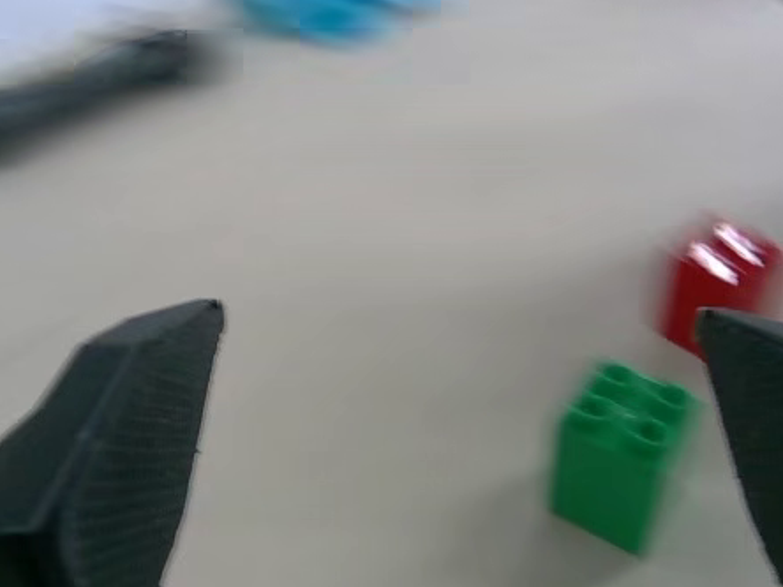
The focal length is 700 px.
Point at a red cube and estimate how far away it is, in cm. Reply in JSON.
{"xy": [727, 268], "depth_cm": 25.2}
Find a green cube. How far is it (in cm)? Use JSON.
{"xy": [621, 432], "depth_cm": 18.7}
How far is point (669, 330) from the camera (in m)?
0.271
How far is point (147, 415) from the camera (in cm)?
7.4
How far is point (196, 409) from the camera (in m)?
0.091
